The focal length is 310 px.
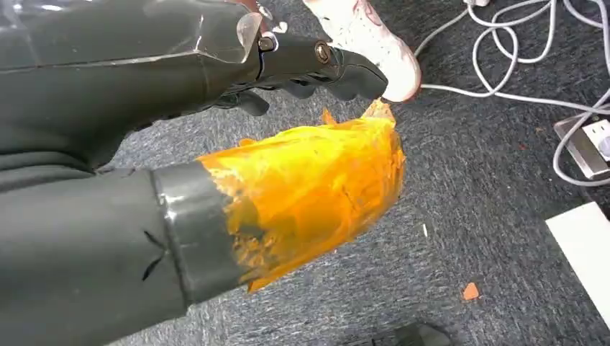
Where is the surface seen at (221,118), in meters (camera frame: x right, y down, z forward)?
(-0.238, -0.150, 0.821)

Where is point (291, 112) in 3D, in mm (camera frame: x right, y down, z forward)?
(-45, -148, 736)

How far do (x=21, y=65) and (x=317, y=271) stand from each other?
22.93 inches

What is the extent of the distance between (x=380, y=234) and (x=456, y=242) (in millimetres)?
132

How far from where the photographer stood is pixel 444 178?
568 mm

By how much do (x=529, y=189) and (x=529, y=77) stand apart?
0.21m

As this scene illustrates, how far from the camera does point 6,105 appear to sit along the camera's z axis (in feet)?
0.27

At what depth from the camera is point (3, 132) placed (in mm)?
83

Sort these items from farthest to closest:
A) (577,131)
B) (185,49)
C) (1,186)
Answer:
(577,131) → (185,49) → (1,186)

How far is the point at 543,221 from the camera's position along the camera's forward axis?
49.2 cm

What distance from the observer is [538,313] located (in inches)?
18.30

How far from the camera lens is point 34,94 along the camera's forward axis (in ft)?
0.28

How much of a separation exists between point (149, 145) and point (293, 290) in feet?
2.02

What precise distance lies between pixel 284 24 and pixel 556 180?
0.70 metres

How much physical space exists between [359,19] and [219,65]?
48.5 centimetres

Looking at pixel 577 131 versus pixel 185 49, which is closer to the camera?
pixel 185 49

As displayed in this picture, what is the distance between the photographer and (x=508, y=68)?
1.875 feet

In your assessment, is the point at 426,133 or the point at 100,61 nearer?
the point at 100,61

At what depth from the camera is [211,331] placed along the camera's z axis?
2.188ft

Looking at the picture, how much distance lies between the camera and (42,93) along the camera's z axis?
0.285 feet

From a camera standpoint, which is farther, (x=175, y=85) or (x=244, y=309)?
(x=244, y=309)

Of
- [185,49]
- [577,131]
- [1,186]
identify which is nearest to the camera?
[1,186]

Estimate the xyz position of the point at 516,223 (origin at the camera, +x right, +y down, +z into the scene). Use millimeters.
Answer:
(341, 81, 507)
